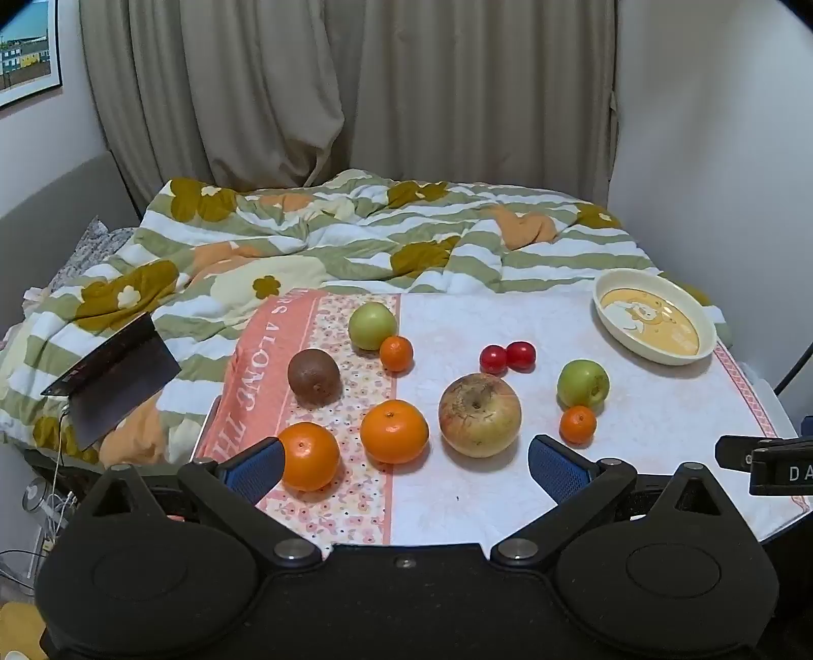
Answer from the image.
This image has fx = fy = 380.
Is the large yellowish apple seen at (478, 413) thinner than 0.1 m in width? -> Yes
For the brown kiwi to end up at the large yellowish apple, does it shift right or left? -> right
